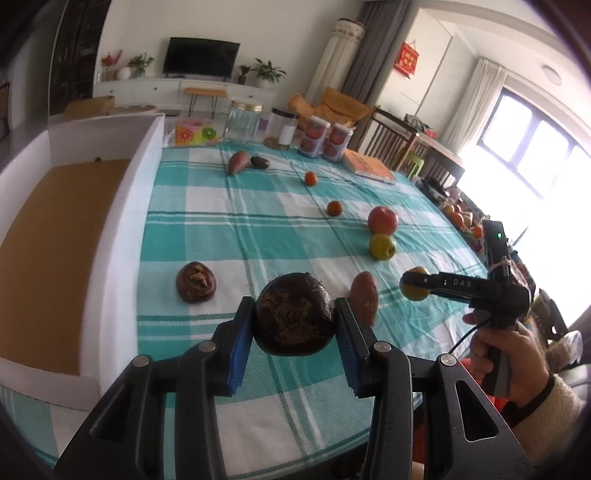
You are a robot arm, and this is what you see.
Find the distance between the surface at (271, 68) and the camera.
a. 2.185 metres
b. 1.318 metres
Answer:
a
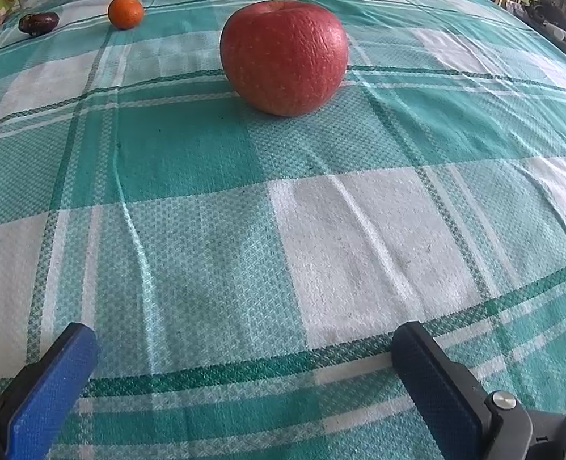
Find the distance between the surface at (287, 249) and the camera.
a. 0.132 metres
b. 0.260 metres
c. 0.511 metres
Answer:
a
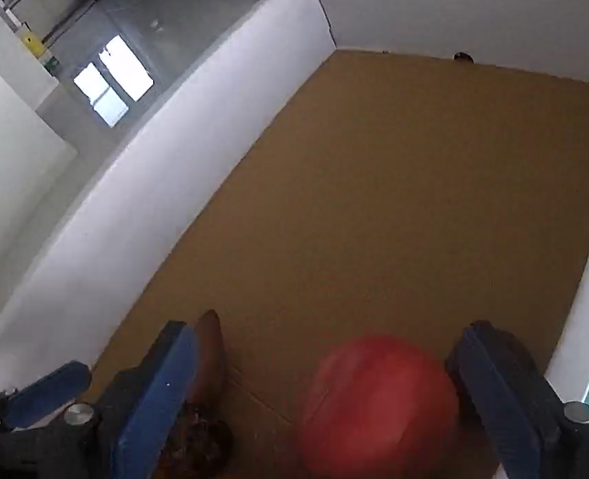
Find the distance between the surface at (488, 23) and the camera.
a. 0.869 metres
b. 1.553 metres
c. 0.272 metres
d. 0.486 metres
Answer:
c
